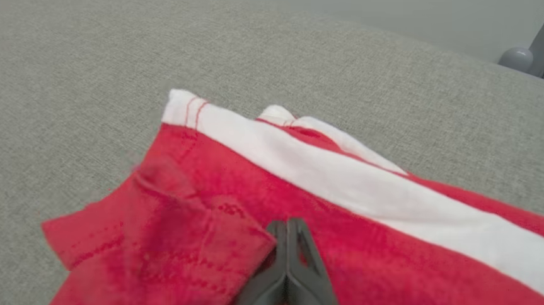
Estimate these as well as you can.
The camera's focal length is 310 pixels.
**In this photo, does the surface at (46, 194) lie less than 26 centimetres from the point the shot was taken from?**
yes

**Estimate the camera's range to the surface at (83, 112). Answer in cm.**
21.1

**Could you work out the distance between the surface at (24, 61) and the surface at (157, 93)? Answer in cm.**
13.2

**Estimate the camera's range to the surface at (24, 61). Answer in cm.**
25.9

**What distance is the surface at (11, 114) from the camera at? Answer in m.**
0.214

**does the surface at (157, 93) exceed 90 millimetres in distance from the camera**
yes

